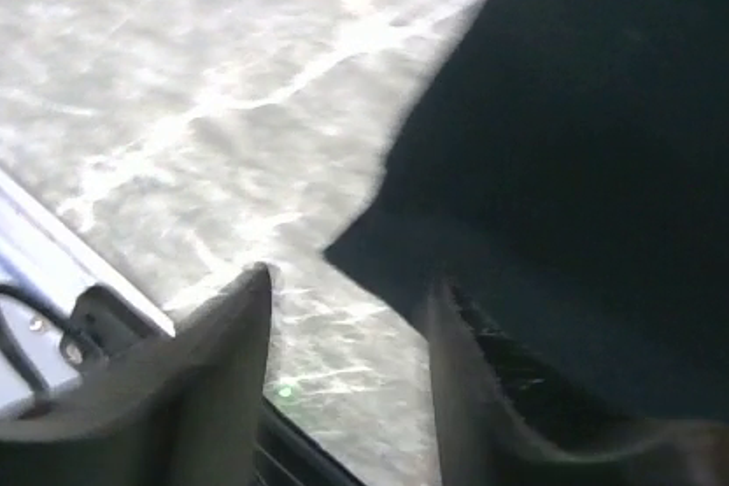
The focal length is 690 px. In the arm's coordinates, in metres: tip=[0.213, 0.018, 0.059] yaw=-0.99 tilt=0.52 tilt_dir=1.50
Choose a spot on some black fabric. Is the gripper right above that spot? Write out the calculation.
Black fabric: at (668, 157)
Where the gripper would land: (439, 173)
Gap right in the image ≈ 0.057 m
Gap up in the image ≈ 0.019 m
Image right, in the arm's axes = (cos(yaw), sin(yaw)) = (cos(-0.99), sin(-0.99)) = (0.549, -0.836)
Image up, in the arm's axes = (-sin(yaw), cos(yaw)) = (0.836, 0.549)
Move = gap right × image right + gap up × image up = 0.057 × (0.549, -0.836) + 0.019 × (0.836, 0.549) = (0.047, -0.037) m
Target = tip + move = (0.213, 0.018) + (0.047, -0.037) = (0.260, -0.019) m
Distance to move = √(0.047² + (-0.037)²) = 0.060 m
Lined up (within 0.02 m)? 0.060 ≥ 0.02, so no
